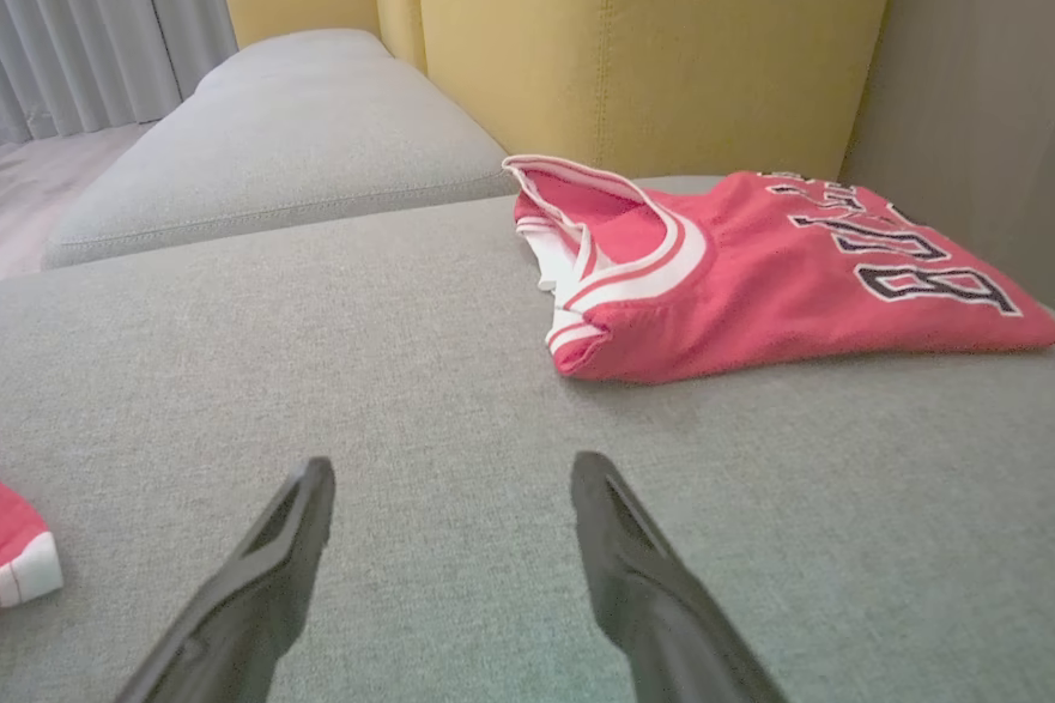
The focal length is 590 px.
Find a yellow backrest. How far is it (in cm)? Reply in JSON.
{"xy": [637, 59], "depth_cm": 53.8}
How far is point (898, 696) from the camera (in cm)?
15.0
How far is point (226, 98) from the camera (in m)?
1.05
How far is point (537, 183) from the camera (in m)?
0.34
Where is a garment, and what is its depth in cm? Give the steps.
Pixel: (775, 268)
Edges: (540, 266), (1033, 301)
Apparent size = √((1033 - 540)² + (301 - 266)²) = 494 px
Real size ≈ 22.1 cm
Distance = focal length · real size / apparent size = 590 · 22.1 / 494 = 26.4 cm
